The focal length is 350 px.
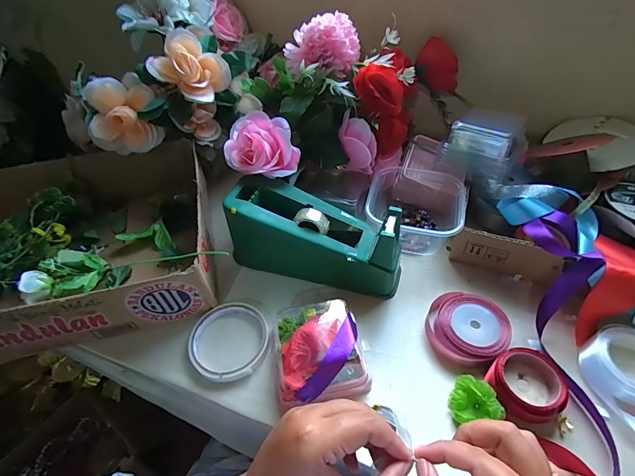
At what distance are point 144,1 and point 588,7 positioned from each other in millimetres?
617

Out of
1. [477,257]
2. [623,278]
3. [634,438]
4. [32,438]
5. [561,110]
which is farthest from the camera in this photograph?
[32,438]

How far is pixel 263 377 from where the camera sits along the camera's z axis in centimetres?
36.1

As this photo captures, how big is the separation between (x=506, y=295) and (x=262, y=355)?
0.290 meters

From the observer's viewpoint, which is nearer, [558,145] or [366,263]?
[366,263]

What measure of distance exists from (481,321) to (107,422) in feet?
3.001

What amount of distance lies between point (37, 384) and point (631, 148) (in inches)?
47.71

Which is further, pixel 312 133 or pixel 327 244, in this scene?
pixel 312 133

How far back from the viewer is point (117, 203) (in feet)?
1.737

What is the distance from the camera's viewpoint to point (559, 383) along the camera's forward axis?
0.322 metres

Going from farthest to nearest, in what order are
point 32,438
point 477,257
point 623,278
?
point 32,438, point 477,257, point 623,278

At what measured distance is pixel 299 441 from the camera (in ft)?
0.722

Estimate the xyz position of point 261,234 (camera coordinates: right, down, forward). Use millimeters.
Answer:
(-66, -4, 404)

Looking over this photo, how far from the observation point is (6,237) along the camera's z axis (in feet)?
1.453

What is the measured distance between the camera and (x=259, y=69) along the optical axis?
565 millimetres

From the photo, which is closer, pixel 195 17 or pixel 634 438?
pixel 634 438

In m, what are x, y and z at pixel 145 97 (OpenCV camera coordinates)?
(-0.228, -0.186, 0.461)

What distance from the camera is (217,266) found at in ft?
1.521

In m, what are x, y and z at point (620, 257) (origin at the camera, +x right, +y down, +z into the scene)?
(0.335, 0.022, 0.383)

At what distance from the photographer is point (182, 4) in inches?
18.47

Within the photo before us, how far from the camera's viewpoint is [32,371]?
79.9cm

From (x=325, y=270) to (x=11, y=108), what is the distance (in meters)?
0.905

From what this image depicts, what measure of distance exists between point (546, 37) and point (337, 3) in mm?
319
